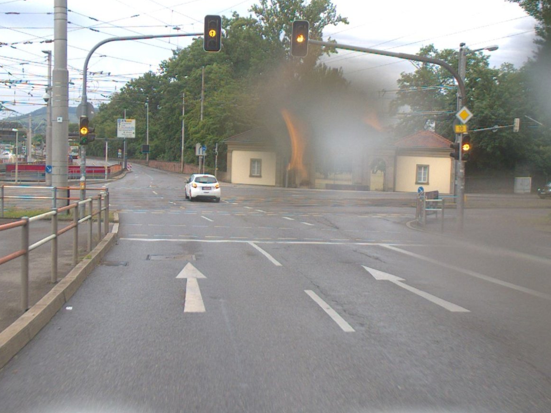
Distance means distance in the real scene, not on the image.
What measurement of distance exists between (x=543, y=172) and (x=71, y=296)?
75.7 m

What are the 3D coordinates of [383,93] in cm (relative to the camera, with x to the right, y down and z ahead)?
(726, -724, 5171)

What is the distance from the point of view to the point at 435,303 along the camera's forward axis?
1028cm

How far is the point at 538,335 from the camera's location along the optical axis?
27.0ft

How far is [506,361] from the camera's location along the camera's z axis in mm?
6945

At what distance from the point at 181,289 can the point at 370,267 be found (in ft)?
15.3

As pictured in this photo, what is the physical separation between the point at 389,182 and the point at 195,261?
192ft

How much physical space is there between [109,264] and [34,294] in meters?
4.22

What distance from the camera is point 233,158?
3050 inches

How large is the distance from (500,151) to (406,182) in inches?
489

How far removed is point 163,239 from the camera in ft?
63.8

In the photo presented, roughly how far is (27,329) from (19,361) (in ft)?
2.35

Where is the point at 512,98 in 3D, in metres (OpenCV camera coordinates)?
(22.10, -9.69, 72.30)

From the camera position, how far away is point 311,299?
10.5m

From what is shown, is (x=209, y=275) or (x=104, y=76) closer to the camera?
(x=209, y=275)

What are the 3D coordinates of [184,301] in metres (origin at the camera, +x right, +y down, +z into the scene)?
(-1.21, 1.20, 10.19)

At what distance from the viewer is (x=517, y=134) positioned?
71.0m

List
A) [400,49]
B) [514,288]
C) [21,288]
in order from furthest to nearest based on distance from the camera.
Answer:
[400,49]
[514,288]
[21,288]

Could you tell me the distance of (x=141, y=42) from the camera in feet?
76.0

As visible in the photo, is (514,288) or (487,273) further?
(487,273)

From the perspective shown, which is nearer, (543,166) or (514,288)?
(514,288)

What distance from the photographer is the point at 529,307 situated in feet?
33.4

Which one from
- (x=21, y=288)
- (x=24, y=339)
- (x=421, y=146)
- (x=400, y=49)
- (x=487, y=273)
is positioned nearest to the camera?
(x=24, y=339)
